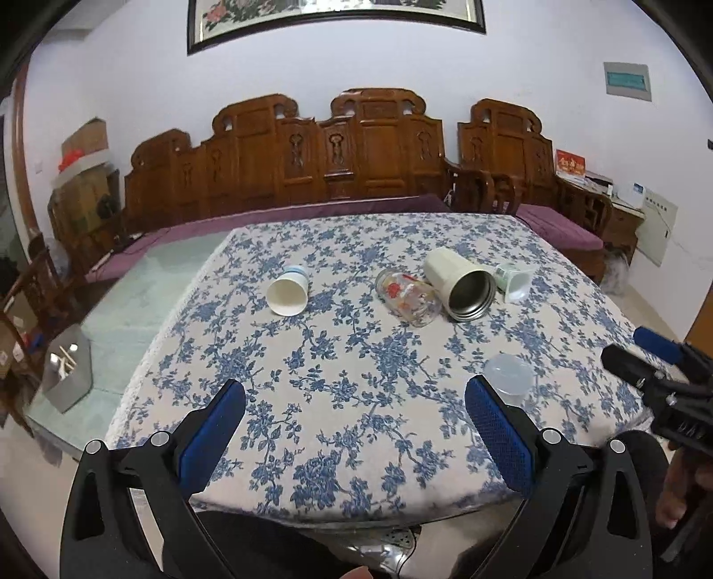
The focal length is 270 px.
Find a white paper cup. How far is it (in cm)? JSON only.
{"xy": [285, 296], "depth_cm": 44.2}
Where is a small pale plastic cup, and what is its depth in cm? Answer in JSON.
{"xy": [508, 374], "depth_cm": 23.4}
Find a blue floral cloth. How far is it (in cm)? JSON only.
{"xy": [355, 427], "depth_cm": 28.7}
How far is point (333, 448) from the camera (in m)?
0.265
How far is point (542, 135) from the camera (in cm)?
121.4
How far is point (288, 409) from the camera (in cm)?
30.8
